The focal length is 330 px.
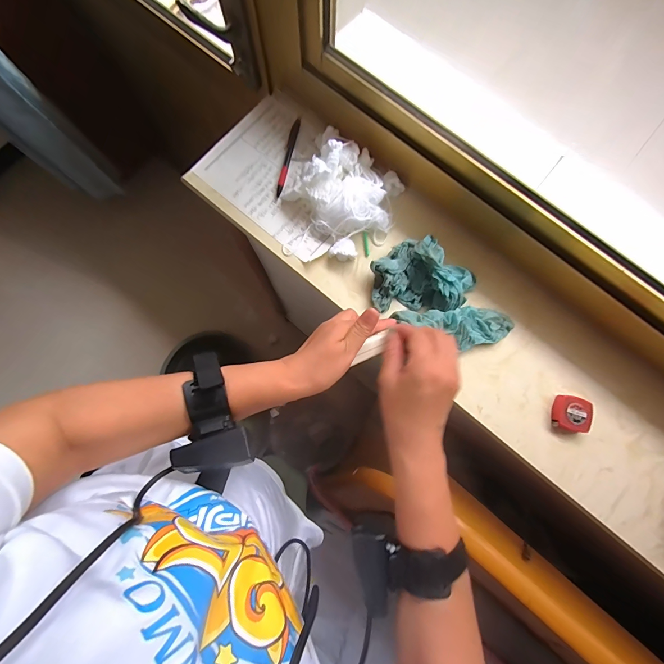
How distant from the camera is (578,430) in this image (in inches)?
18.07

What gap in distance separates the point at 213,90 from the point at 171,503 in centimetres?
160.4

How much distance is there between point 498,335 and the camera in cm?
48.5

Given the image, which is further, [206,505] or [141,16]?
[141,16]

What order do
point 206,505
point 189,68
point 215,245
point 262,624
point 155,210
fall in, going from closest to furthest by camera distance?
point 262,624
point 206,505
point 189,68
point 155,210
point 215,245

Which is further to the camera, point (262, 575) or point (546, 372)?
point (546, 372)

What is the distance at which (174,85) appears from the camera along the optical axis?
1.308 meters

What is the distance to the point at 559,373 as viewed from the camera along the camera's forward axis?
0.484m

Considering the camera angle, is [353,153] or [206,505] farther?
[353,153]

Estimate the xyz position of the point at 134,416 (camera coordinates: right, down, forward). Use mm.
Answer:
(-164, 70, 274)

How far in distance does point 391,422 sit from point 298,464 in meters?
1.098

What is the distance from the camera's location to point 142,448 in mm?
305

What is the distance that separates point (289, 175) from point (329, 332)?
31.9cm

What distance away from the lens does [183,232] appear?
1.706 metres

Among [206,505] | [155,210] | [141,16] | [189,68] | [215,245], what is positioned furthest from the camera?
[215,245]

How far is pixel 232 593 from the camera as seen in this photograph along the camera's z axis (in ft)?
0.700

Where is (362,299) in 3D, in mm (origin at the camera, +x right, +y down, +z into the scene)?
(46, -48, 496)

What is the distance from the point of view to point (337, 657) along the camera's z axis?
81.4 cm

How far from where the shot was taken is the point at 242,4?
46.9 cm

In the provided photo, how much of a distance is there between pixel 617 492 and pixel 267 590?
498mm

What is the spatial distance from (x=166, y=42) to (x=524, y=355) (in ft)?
5.200

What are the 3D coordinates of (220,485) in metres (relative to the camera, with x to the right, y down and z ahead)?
(-0.121, 0.167, 0.358)

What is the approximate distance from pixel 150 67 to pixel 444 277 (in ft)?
4.799
